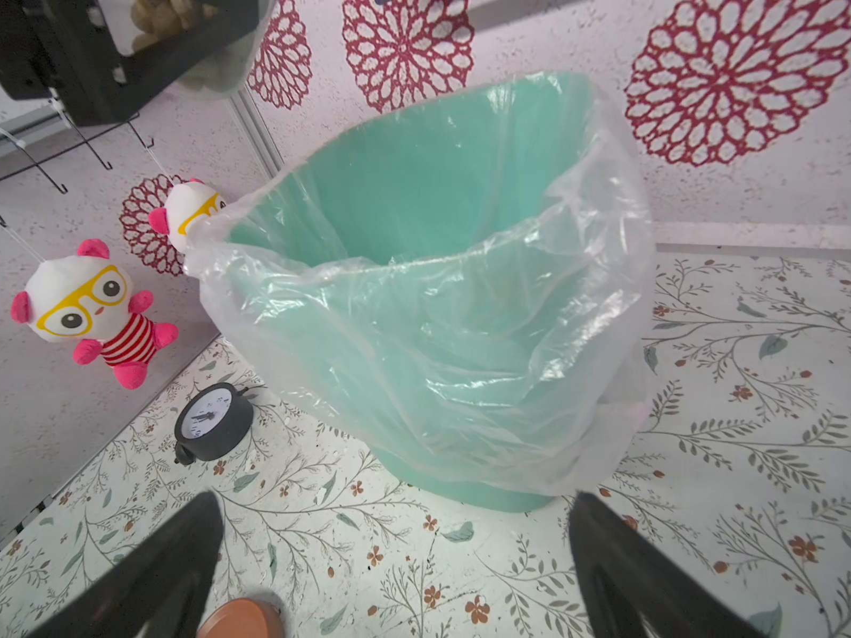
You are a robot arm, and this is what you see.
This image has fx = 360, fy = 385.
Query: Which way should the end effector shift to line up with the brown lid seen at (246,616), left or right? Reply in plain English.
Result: Easy: left.
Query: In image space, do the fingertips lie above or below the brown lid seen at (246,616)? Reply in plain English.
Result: In the picture, the fingertips are above the brown lid seen at (246,616).
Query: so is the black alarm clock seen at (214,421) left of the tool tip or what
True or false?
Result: True.
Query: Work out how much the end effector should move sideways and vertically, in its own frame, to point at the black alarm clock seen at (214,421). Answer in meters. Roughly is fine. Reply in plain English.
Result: It's 0.24 m left and 0.23 m down.
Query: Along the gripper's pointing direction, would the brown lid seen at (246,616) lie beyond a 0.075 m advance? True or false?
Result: True.
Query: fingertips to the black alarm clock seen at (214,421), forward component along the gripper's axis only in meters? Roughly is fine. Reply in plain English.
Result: The black alarm clock seen at (214,421): 0.29 m.
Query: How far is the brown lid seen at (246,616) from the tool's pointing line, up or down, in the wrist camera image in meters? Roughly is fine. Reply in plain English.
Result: Should be 0.26 m down.
